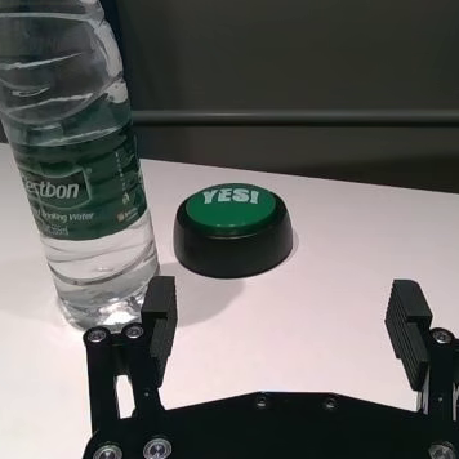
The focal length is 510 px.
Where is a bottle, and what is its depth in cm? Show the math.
Location: (53, 56)
Endpoints: (5, 130), (129, 105)
Span in pixels = √((129 − 5)² + (130 − 105)²) = 126 px
Physical span ≈ 5.9 cm
Depth = focal length × physical span ÷ span in pixels = 510 × 5.9 ÷ 126 = 23.9 cm
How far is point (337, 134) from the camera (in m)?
0.958
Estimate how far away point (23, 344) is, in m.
0.299
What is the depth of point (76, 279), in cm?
28.0
